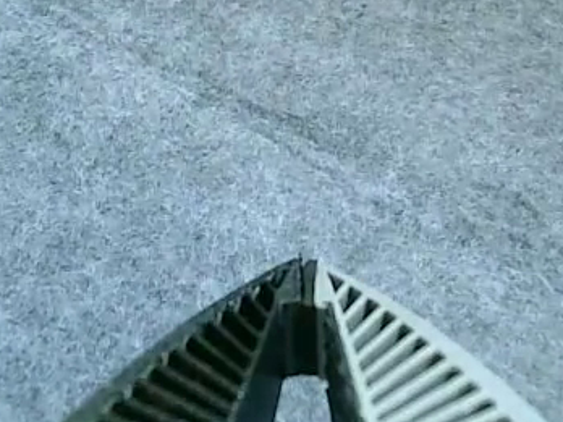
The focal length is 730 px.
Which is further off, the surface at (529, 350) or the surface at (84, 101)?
The surface at (84, 101)
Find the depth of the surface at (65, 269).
7.1 in
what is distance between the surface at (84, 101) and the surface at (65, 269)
1.9 in
